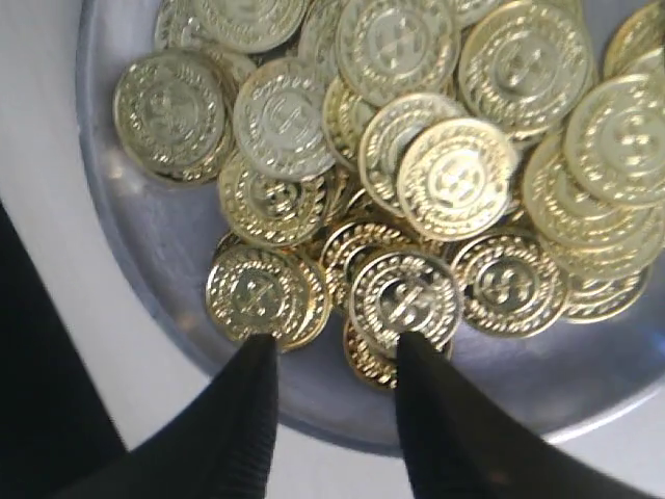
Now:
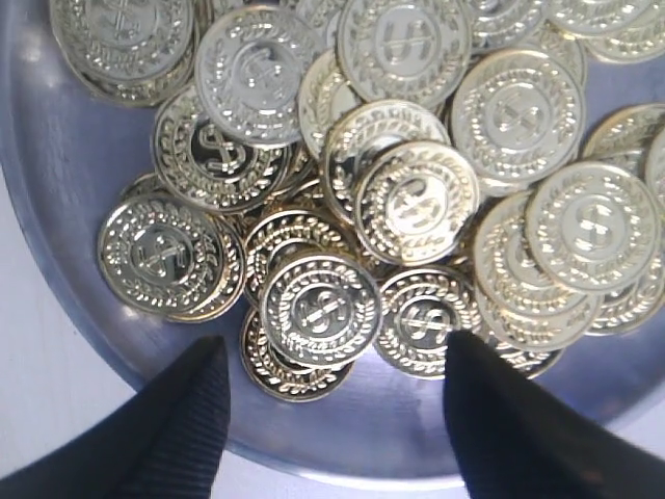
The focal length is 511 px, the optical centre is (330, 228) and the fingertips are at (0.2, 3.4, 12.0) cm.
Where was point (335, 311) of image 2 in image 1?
[416, 299]
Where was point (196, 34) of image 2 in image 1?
[228, 108]
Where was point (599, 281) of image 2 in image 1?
[659, 189]
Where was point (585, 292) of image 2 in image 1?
[649, 205]
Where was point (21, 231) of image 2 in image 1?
[152, 318]
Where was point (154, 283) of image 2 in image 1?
[258, 322]
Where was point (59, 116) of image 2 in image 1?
[149, 213]
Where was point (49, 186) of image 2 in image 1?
[157, 270]
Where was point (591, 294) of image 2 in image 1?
[657, 205]
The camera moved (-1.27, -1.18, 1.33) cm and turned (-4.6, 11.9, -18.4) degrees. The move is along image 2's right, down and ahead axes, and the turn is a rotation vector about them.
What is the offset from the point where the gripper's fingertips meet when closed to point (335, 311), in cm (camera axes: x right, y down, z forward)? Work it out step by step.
In image 1: (416, 299)
Lens distortion: small
Without the rotation = (416, 299) rotated by (4.6, -11.9, 18.4) degrees = (291, 264)
Disparity in y = 264 - 311 = -47 px
Pixels from centre = 264 - 228 = 36 px
Depth = (focal length * move down - pixels from centre * move ahead) / disparity = (511 * (-1.18) - 36 * 1.33) / (-47) = (-602.98 - 47.88) / (-47) = -650.86 / (-47) = 13.8 cm
Right of the camera = (x - centre x) * depth / focal length = (335 - 330) * 13.8 / 511 = 0.1 cm
Down from the camera = (y - centre y) * depth / focal length = (311 - 228) * 13.8 / 511 = 2.2 cm
Offset = (right, down, depth) - fingertips = (0.1, 2.2, 13.8) - (0.2, 3.4, 12.0) = (-0.1, -1.2, 1.8) cm
Between the fingers? no
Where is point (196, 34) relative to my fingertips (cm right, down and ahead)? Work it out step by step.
In image 1: (228, 108)
Lens distortion: small
Without the rotation = (228, 108) rotated by (4.6, -11.9, 18.4) degrees = (164, 10)
Disparity in x = 164 - 196 = -32 px
Pixels from centre = 164 - 330 = -166 px
Depth = (focal length * move right - pixels from centre * move ahead) / disparity = (511 * (-1.27) - (-166) * 1.33) / (-32) = (-648.97 - (-220.78)) / (-32) = -428.19 / (-32) = 13.4 cm
Right of the camera = (x - centre x) * depth / focal length = (196 - 330) * 13.4 / 511 = -3.5 cm
Down from the camera = (y - centre y) * depth / focal length = (34 - 228) * 13.4 / 511 = -5.1 cm
Offset = (right, down, depth) - fingertips = (-3.5, -5.1, 13.4) - (0.2, 3.4, 12.0) = (-3.7, -8.5, 1.4) cm
Between the fingers? no
